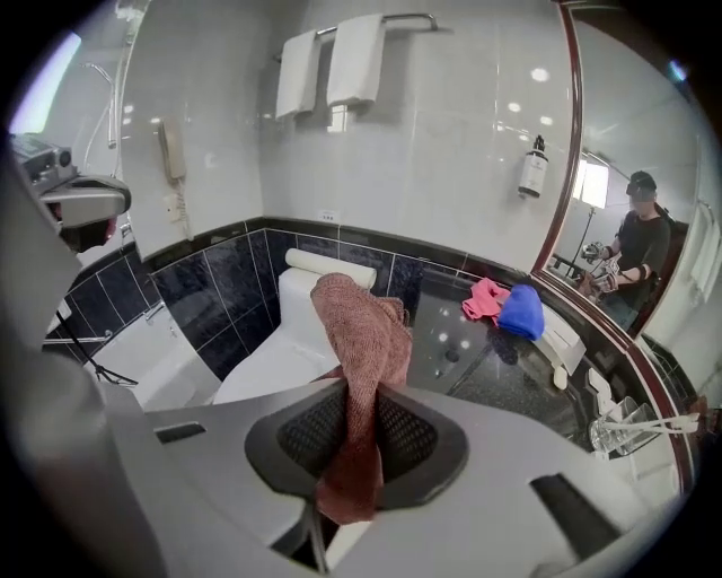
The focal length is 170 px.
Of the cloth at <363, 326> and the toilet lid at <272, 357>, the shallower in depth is the cloth.
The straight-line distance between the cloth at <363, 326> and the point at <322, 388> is 45 millimetres.
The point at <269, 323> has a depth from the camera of 1014 millimetres.
